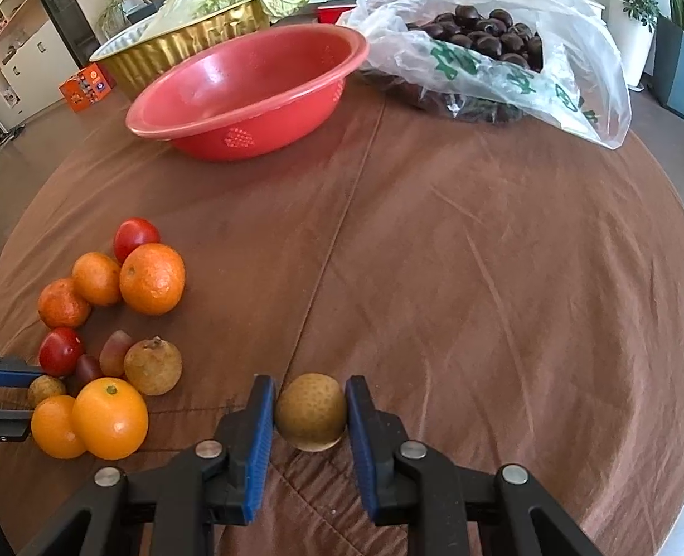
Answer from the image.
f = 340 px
Question: What depth would a depth sensor at the camera report for the surface at (349, 504)? A rough figure will do.
Answer: 4 in

Question: I'd like the distance from the camera to the empty red bowl at (253, 136). A rough figure will do.
Answer: 8 in

Question: Compute the depth of the smooth brown fruit at (310, 412) in camera coordinates. A rough figure will do.
Answer: 4 in

Question: between the surface at (149, 146) and the surface at (67, 327) which is further from camera
Answer: The surface at (149, 146)

